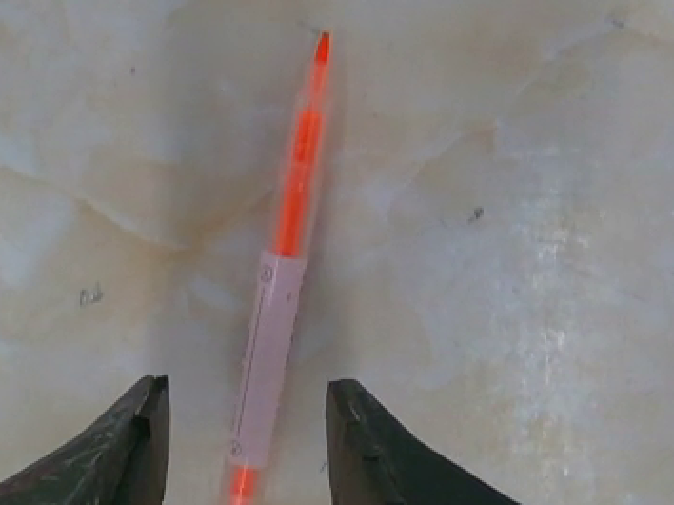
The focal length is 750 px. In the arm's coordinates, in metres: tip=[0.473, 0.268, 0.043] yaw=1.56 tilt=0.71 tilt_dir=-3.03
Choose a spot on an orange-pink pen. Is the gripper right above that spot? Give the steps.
Orange-pink pen: pixel (282, 262)
Spot straight below the gripper: (260, 361)
Error right in the image ≈ 0.005 m
Error up in the image ≈ 0.023 m
Image right, in the arm's axes = (cos(yaw), sin(yaw)) = (cos(1.56), sin(1.56)) = (0.011, 1.000)
Image up, in the arm's axes = (-sin(yaw), cos(yaw)) = (-1.000, 0.011)
Move = error right × image right + error up × image up = 0.005 × (0.011, 1.000) + 0.023 × (-1.000, 0.011) = (-0.023, 0.005) m
Goal = tip + move = (0.473, 0.268) + (-0.023, 0.005) = (0.450, 0.273) m
Length of the move = √((-0.023)² + 0.005²) = 0.024 m
Lined up (within 0.02 m)? 0.024 ≥ 0.02, so no
